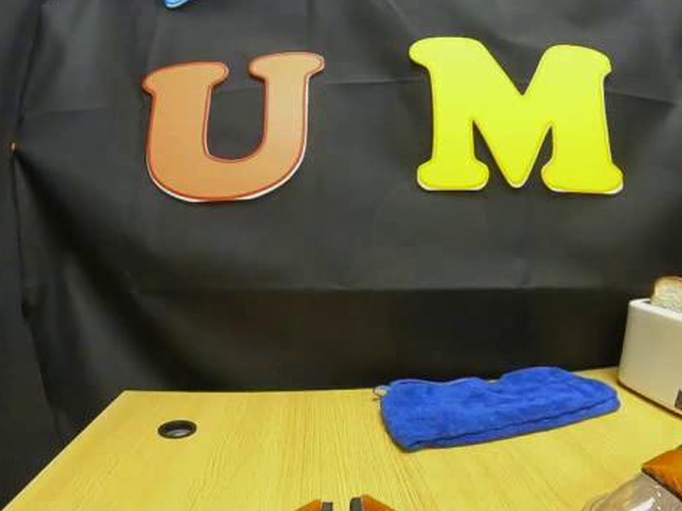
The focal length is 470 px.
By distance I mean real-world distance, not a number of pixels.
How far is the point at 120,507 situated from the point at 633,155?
0.922 m

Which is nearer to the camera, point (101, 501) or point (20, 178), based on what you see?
point (101, 501)

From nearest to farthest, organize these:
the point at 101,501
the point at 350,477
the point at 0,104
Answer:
the point at 101,501, the point at 350,477, the point at 0,104

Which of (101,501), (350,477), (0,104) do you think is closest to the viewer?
(101,501)

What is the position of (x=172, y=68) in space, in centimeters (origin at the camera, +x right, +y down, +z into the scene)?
(-29.1, -38.5, 71.8)

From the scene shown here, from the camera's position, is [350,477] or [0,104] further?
[0,104]

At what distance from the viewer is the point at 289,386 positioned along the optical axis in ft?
2.287

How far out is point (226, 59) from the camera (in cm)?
71.8

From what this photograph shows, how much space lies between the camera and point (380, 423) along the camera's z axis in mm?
576

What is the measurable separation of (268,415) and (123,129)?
23.07 inches

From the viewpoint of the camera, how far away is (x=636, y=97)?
66.0 centimetres

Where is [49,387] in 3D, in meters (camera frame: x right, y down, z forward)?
(-0.536, 0.253, 0.690)

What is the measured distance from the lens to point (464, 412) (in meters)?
0.537

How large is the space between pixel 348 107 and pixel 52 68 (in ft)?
1.911

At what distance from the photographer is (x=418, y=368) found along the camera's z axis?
686 mm

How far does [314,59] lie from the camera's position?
0.711 metres

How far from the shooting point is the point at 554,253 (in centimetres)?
67.5

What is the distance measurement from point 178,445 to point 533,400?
1.555 ft

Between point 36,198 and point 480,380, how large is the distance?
829mm

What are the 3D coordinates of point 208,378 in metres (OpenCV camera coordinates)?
(-0.218, 0.224, 0.706)

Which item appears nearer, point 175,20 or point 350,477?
point 350,477

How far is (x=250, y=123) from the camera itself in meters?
0.707

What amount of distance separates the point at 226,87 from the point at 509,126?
18.18 inches
